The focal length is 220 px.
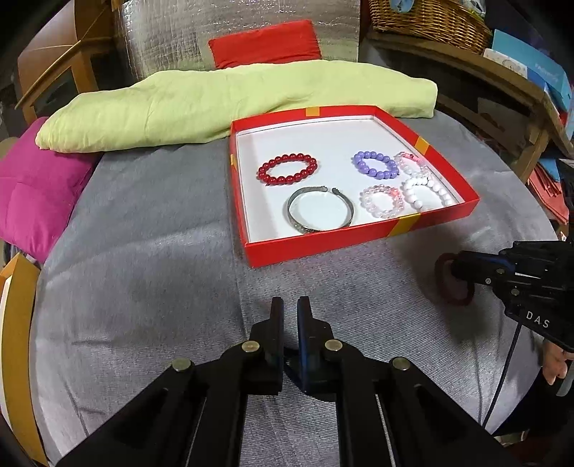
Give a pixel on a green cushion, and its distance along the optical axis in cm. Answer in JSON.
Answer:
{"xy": [215, 104], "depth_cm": 29.9}

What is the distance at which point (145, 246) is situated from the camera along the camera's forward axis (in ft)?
0.673

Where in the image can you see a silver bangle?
(320, 210)

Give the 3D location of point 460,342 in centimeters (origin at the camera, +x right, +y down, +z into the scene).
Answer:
(14.3, 7.8, 12.5)

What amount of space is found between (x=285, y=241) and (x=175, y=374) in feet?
0.386

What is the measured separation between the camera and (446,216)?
18.4 cm

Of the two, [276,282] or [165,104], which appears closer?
[276,282]

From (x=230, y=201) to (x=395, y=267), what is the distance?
0.597 feet

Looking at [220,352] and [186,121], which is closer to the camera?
[220,352]

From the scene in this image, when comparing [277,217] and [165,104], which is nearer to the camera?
[277,217]

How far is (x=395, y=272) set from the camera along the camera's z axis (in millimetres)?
168

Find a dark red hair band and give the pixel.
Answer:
(445,283)

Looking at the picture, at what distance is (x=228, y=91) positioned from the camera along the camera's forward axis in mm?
310

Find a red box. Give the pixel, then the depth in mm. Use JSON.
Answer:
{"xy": [323, 244], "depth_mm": 175}

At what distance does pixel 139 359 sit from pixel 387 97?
558mm

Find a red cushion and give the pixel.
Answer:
(265, 43)

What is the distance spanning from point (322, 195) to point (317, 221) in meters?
0.036

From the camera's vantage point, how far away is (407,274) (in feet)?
0.545

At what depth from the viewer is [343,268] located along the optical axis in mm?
175

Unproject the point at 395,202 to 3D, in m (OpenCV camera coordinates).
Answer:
(0.116, -0.047, 0.210)

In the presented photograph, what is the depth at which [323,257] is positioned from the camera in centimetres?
18.4

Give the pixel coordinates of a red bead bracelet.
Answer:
(287, 168)

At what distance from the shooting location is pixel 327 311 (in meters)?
0.156
